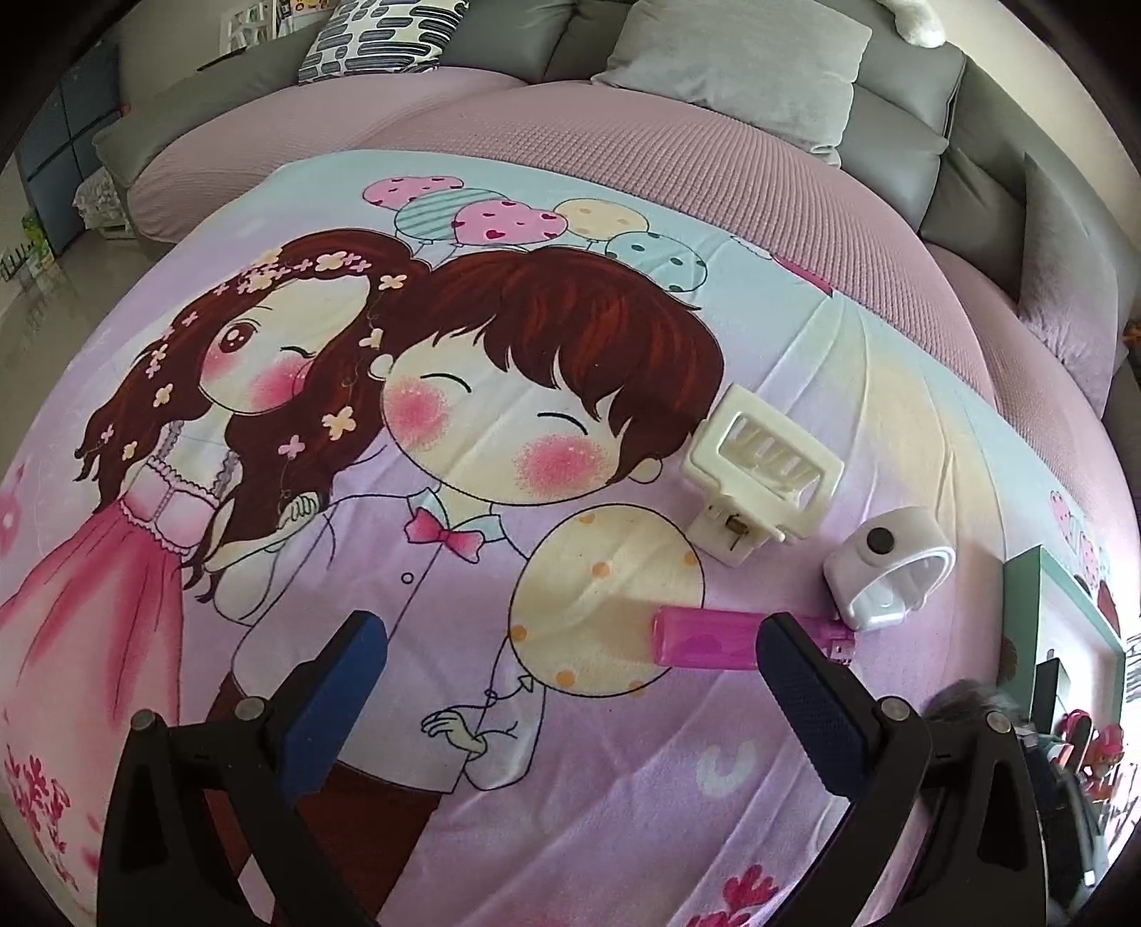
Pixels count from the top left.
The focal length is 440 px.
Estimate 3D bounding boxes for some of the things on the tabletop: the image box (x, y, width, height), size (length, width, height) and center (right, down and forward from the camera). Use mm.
1. cream plastic clip: [682, 384, 162, 182]; [55, 46, 29]; [63, 8, 140] mm

